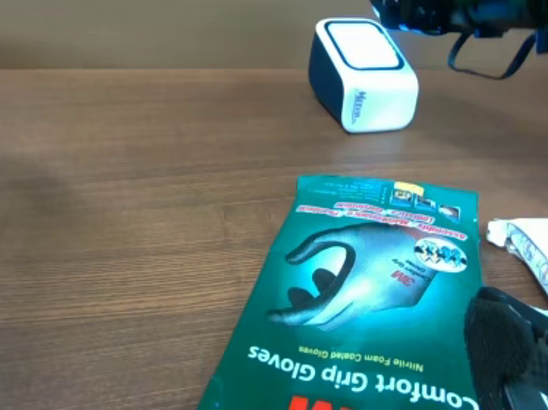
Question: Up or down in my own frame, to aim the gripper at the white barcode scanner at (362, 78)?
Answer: Go down.

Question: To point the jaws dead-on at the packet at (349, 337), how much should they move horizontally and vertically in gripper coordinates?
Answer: It's 0.067 metres to the right and 0.134 metres down in the gripper's frame.

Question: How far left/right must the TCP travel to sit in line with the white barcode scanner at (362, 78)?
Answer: 0.136 metres to the right or so.

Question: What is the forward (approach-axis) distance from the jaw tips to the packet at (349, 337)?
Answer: Roughly 0.116 metres ahead of the tips.

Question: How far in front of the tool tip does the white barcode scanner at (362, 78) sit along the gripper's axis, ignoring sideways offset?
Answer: Roughly 0.390 metres ahead of the tips.

